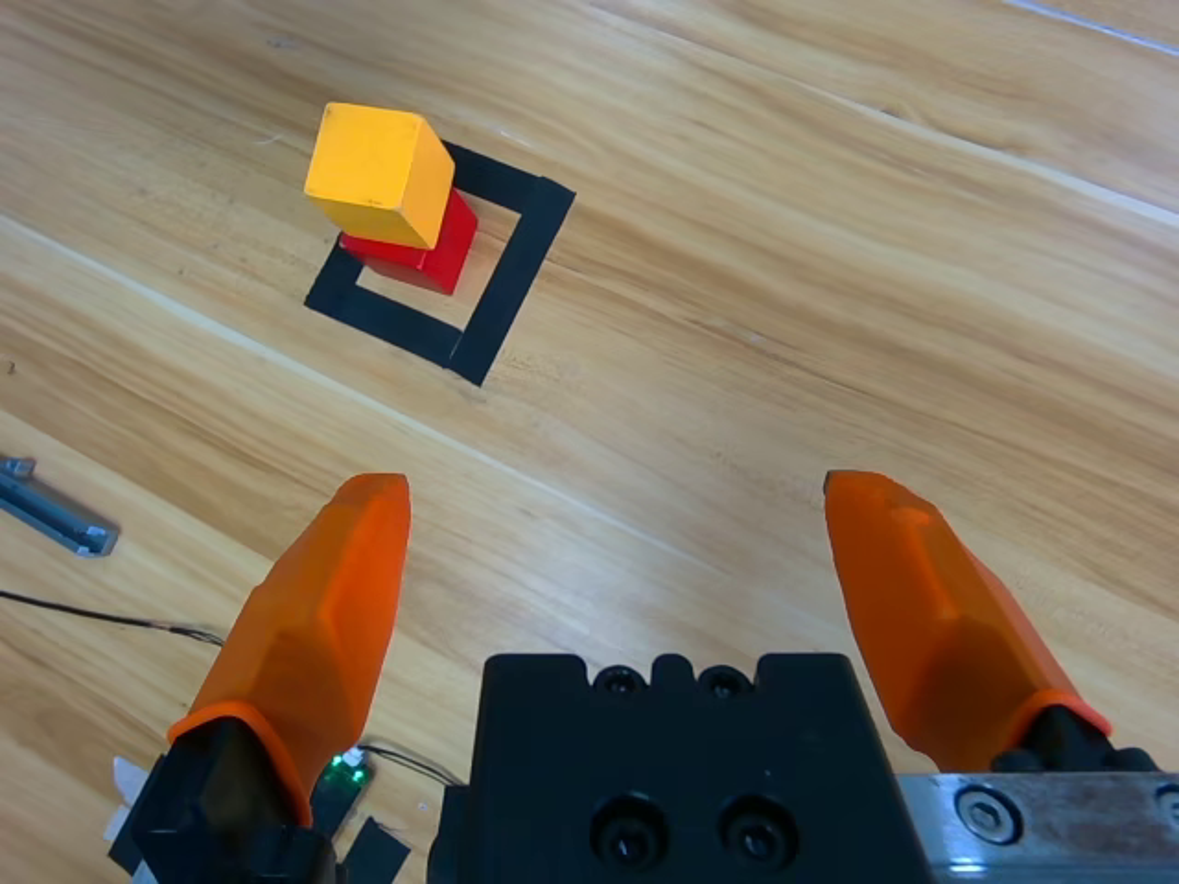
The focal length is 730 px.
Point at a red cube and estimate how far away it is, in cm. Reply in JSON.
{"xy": [428, 267], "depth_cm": 31.3}
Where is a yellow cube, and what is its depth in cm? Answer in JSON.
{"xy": [382, 170], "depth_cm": 26.7}
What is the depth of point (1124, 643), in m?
0.291
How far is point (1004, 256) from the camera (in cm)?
31.0
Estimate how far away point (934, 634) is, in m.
0.104
